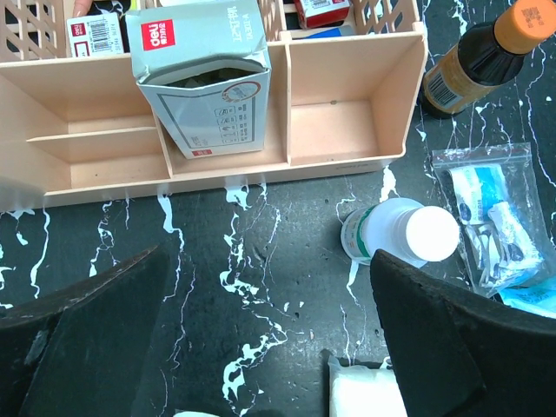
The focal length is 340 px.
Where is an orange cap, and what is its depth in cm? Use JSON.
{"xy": [527, 22], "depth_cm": 19.3}
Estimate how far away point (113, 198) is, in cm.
25.4
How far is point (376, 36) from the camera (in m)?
0.197
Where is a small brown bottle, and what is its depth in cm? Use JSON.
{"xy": [491, 51], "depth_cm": 21.3}
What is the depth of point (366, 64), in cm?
22.6
